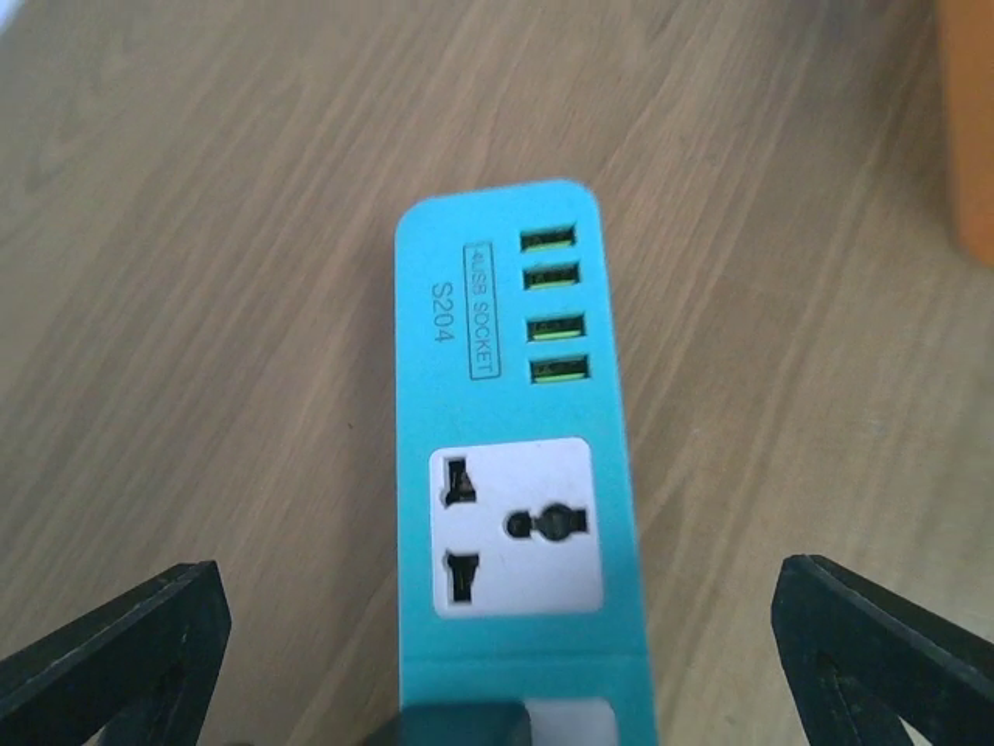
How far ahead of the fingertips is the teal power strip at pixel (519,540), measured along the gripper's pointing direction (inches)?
1.0
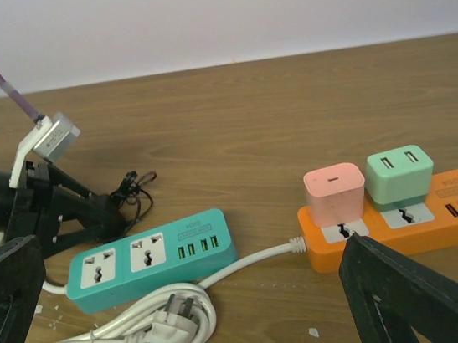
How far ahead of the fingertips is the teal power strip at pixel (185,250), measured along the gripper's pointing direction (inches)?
5.9
